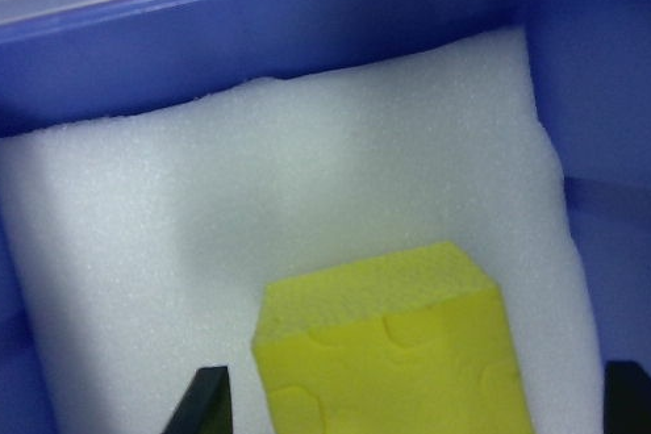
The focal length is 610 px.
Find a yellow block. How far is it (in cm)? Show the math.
Location: (396, 370)
Endpoints: (270, 410), (514, 352)
Apparent span = sqrt((514 - 270)^2 + (410 - 352)^2) = 251 px
Real span: about 5.4 cm
Depth = focal length * real span / apparent span = 610 * 5.4 / 251 = 13.1 cm
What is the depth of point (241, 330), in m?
0.189
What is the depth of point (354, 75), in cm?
19.1
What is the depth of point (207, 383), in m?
0.130
